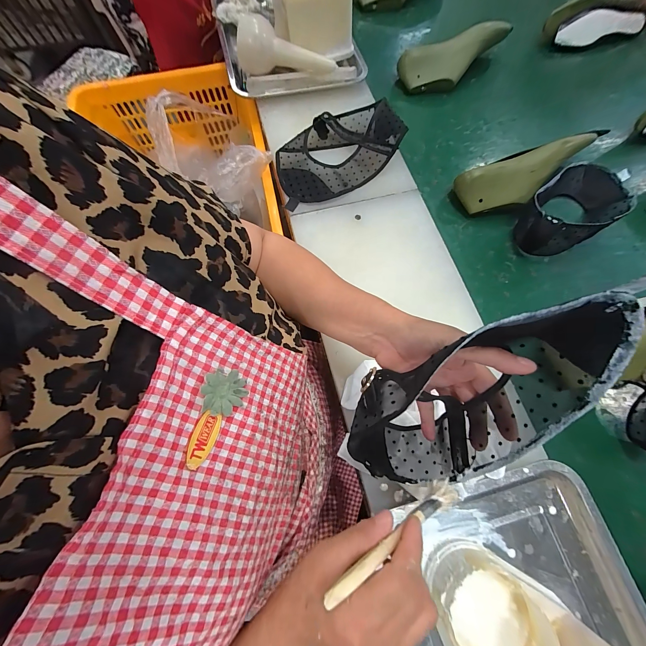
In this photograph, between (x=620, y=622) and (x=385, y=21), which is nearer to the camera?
(x=620, y=622)

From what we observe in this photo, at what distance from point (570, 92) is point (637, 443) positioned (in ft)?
2.613

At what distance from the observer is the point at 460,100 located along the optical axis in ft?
2.251

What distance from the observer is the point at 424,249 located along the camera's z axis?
0.483 meters

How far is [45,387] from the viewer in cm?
13.1

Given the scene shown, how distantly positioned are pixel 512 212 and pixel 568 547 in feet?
1.798

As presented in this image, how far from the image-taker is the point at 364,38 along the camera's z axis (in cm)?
84.1

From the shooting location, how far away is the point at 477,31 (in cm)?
64.7

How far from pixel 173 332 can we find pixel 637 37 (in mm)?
1416

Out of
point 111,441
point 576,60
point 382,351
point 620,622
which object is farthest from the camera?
point 576,60

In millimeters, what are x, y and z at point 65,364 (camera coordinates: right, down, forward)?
(-132, 21, 143)

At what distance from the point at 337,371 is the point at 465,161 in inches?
22.02

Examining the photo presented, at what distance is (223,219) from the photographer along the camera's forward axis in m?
0.275

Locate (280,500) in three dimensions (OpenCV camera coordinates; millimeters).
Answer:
(-40, 164, 258)

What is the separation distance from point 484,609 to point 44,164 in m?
0.502

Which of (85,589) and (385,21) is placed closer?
(85,589)

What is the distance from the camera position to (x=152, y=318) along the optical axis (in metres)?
0.184

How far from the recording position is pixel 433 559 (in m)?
0.325

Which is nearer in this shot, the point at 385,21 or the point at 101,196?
the point at 101,196

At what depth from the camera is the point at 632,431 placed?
41.3 cm

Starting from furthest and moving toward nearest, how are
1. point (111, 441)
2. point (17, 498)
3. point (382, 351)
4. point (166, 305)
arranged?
point (382, 351), point (166, 305), point (111, 441), point (17, 498)

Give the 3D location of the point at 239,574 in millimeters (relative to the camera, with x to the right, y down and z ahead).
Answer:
(-63, 189, 209)

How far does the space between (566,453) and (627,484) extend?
0.087 meters
